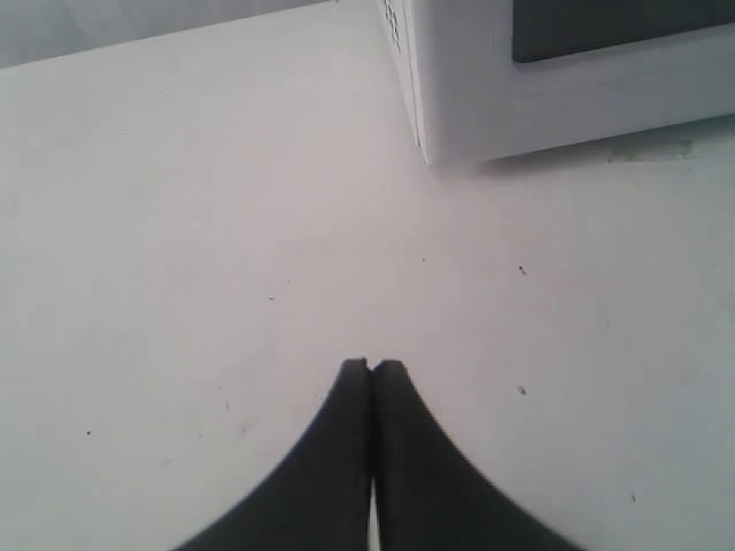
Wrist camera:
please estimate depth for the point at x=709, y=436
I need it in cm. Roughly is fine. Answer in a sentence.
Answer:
From the lens, the point at x=709, y=436 is about 23 cm away.
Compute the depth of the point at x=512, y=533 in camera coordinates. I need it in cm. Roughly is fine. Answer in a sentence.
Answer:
Looking through the camera, the point at x=512, y=533 is about 6 cm away.
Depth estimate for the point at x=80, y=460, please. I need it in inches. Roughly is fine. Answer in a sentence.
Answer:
The point at x=80, y=460 sits 10 in from the camera.
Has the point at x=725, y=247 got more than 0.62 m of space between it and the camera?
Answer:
no
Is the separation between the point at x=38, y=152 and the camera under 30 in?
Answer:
yes
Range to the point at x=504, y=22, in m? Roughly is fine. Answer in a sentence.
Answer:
The estimated depth of the point at x=504, y=22 from the camera is 0.30 m.
